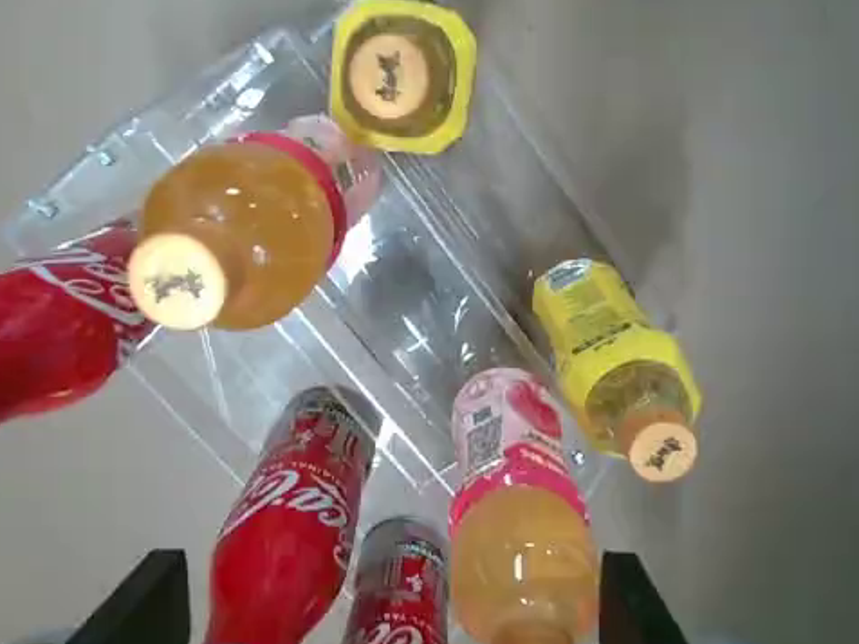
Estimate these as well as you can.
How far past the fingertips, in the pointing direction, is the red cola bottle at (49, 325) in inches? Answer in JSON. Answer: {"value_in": 2.7}
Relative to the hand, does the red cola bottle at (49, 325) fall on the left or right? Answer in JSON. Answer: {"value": "left"}
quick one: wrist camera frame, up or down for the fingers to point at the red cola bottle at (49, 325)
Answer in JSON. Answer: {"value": "up"}
